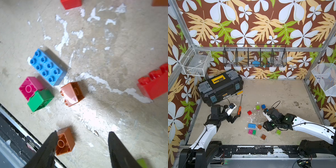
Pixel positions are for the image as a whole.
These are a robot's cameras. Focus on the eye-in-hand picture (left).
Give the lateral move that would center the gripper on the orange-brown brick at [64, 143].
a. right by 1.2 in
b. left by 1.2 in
b. left by 1.2 in
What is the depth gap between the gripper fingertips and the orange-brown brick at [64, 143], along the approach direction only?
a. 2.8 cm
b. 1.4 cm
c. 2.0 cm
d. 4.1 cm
d. 4.1 cm
